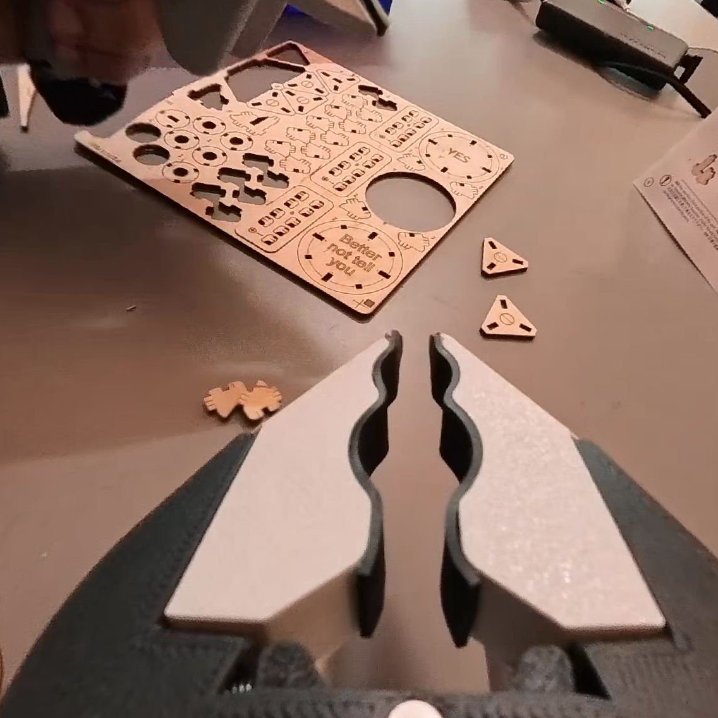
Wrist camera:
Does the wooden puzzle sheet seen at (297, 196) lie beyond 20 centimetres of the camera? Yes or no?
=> Yes.
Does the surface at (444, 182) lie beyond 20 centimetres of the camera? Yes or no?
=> Yes.
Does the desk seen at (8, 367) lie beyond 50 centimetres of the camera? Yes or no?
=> No.
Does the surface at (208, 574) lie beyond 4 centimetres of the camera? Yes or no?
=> Yes.
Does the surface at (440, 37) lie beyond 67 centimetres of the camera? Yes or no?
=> No.
